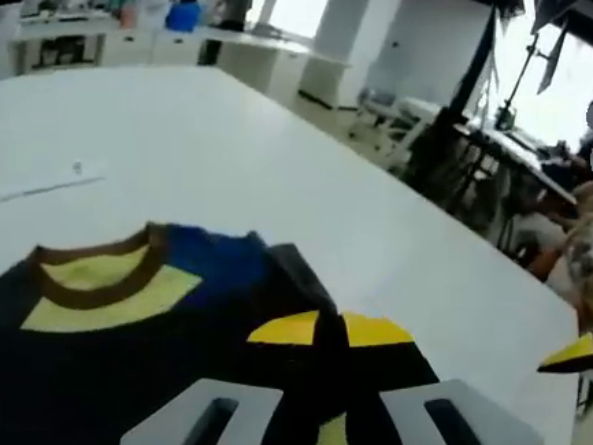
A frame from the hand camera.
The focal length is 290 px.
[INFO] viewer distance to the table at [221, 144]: 0.42m
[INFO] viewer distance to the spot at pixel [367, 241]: 0.33m
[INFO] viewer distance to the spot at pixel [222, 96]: 0.62m
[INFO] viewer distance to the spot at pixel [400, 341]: 0.09m
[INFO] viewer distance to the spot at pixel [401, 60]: 3.95m
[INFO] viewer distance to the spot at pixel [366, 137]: 3.04m
